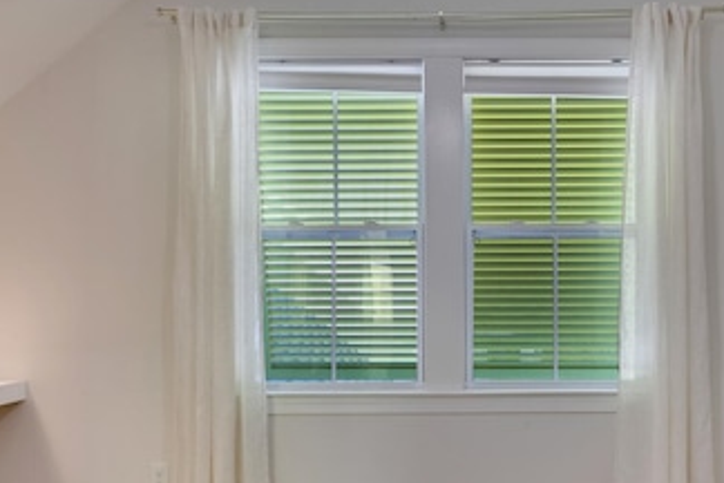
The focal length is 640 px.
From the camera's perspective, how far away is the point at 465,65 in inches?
117

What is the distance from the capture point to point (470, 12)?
2905 millimetres

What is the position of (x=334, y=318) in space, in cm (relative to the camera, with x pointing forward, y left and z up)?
(302, 11, -37)

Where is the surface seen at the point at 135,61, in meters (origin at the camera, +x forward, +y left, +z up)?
(3.12, 0.97, 0.78)

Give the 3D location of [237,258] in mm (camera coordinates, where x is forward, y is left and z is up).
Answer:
(2821, 502, -82)

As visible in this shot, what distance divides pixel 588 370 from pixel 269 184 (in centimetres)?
173

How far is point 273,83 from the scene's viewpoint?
3108 mm

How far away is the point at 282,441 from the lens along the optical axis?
2.88m

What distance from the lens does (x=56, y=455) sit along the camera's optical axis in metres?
3.03

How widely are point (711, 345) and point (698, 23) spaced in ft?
4.64

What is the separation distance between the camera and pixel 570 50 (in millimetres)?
2839

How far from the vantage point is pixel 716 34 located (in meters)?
2.74

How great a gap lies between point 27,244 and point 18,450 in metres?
0.91

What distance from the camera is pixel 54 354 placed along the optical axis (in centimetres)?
306

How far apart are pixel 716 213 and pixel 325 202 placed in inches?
70.4

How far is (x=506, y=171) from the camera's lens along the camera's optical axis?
9.72ft

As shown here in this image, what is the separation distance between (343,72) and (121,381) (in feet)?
5.61

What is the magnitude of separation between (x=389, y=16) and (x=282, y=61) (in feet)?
1.73
